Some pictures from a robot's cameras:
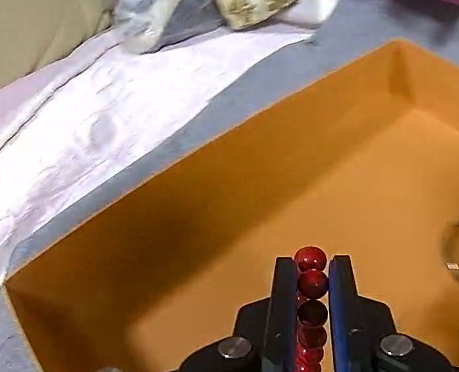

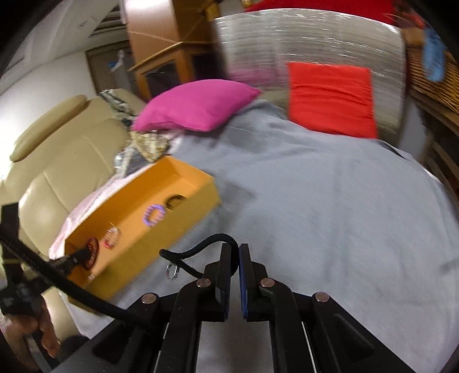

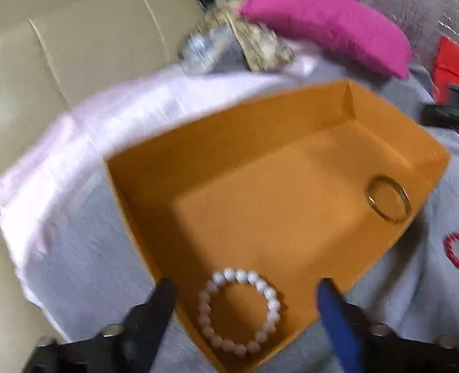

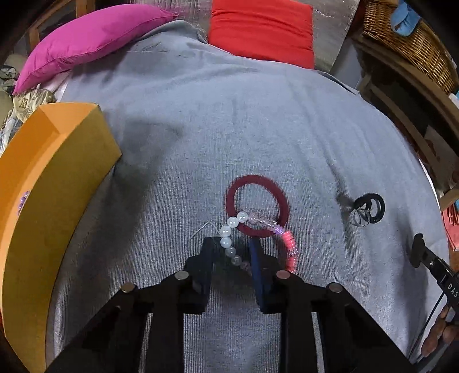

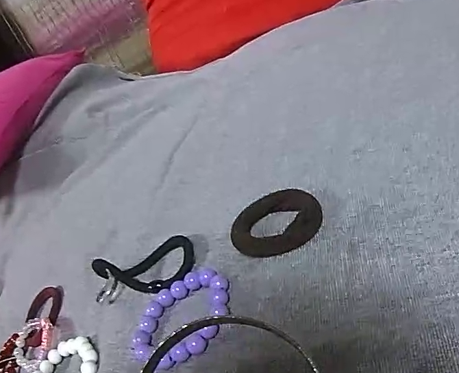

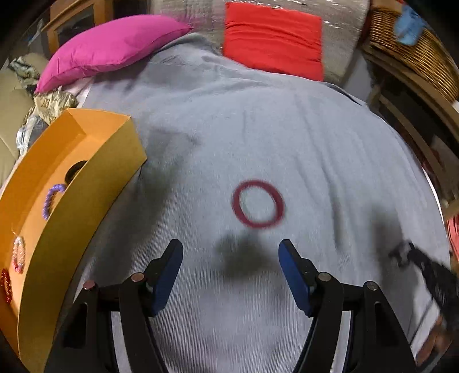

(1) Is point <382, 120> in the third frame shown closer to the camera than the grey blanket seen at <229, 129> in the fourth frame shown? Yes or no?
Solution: No.
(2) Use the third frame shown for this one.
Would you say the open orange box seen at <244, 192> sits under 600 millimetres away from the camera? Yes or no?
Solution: Yes.
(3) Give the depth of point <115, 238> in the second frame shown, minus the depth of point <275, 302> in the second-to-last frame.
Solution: 143 millimetres.
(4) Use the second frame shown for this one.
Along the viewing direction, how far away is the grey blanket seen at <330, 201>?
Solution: Roughly 303 millimetres.
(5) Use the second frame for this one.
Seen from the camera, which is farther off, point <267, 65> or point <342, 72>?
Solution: Point <267, 65>.
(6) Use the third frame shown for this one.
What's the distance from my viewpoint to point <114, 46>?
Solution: Roughly 391 millimetres.
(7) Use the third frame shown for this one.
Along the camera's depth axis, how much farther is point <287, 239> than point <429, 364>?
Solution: Roughly 168 millimetres.
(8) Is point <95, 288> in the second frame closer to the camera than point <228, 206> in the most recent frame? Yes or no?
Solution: No.
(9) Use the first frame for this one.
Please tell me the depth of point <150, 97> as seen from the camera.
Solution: Roughly 394 millimetres.
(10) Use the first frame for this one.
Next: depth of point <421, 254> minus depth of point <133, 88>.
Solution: Roughly -159 millimetres.
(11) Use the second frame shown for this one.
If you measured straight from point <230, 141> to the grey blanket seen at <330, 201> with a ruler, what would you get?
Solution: Roughly 354 millimetres.
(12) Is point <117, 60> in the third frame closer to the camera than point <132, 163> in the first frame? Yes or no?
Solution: No.
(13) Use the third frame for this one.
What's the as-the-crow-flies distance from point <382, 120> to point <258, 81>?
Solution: Roughly 254 millimetres.
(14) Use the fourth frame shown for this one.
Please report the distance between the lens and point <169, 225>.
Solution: Roughly 129 millimetres.
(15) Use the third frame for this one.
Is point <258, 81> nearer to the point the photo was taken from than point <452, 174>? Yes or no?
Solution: No.
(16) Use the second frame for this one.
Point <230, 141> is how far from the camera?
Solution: Roughly 532 millimetres.
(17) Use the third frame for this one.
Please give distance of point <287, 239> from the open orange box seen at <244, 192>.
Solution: Roughly 65 millimetres.
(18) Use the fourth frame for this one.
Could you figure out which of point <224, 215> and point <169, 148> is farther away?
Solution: Point <169, 148>.
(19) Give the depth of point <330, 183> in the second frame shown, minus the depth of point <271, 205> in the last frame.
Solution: 168 millimetres.
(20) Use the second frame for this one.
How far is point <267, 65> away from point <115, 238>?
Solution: Roughly 976 millimetres.
